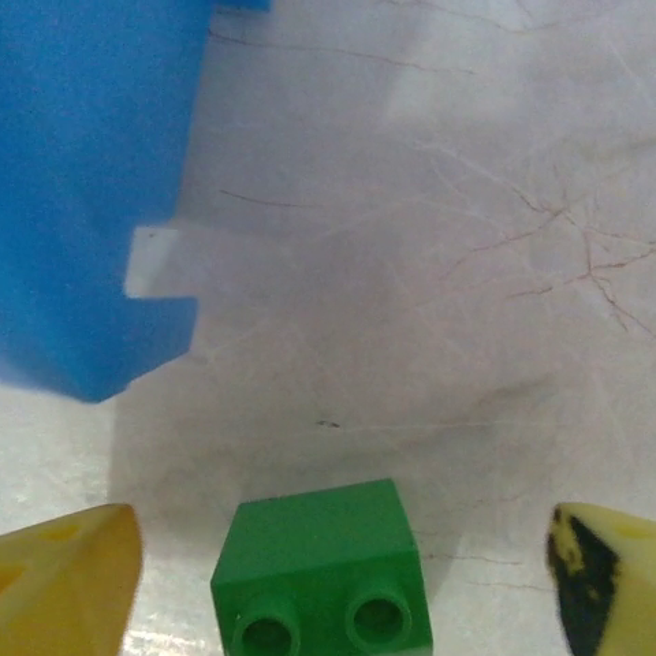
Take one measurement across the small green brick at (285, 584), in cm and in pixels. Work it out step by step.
True size ≈ 3.1 cm
Endpoints: (213, 596), (420, 562)
Size in the image = √((420 − 213)² + (596 − 562)²) = 210 px
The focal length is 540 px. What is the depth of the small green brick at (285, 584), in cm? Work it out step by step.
Distance = focal length × true size / size in the image = 540 × 3.1 / 210 = 8.0 cm
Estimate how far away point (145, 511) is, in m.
0.11
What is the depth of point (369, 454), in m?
0.11
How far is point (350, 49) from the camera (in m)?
0.10
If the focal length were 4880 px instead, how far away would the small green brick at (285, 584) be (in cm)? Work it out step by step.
Distance = focal length × true size / size in the image = 4880 × 3.1 / 210 = 72.0 cm
